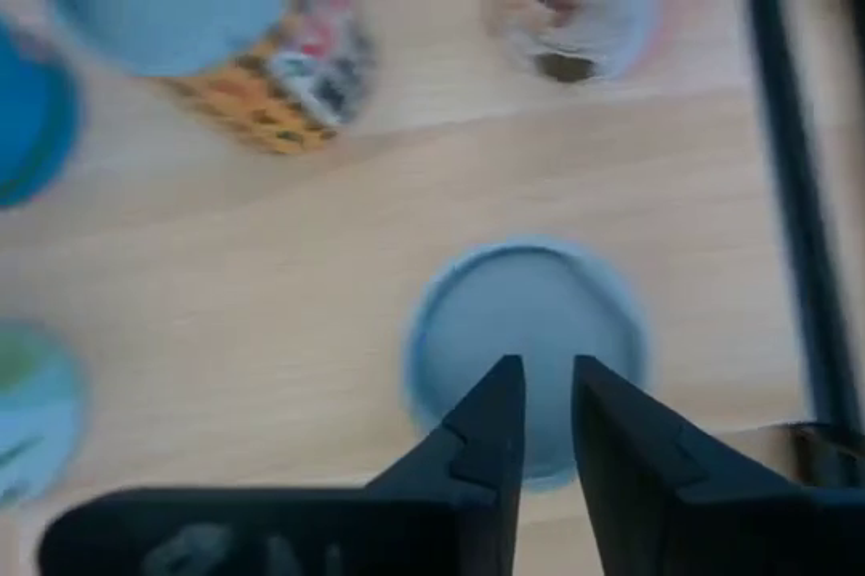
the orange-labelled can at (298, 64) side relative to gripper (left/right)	left
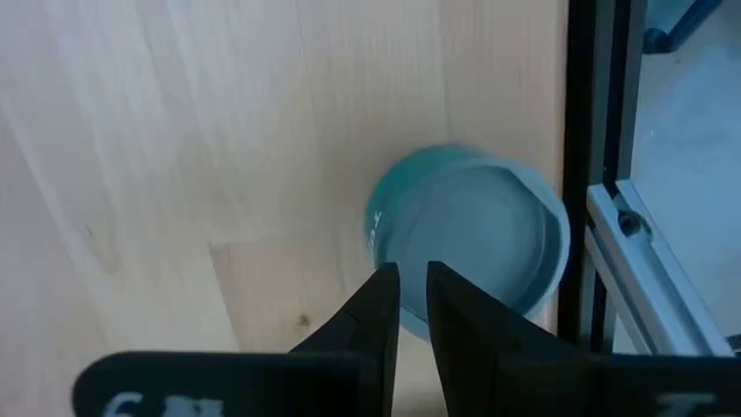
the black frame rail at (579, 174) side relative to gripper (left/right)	right
